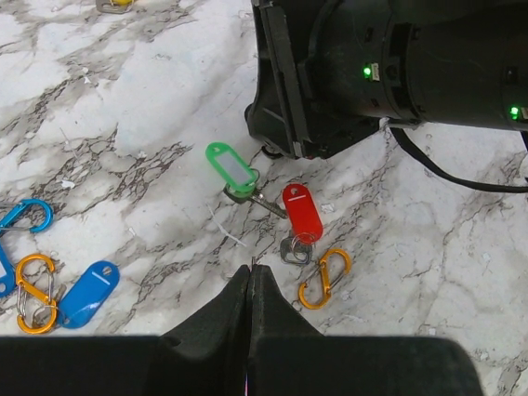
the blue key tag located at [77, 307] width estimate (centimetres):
2.3
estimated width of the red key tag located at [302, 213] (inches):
0.9
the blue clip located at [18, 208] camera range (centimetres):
24.3
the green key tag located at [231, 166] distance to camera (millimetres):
275
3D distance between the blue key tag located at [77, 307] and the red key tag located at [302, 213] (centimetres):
16.8
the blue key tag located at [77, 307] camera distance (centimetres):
23.6
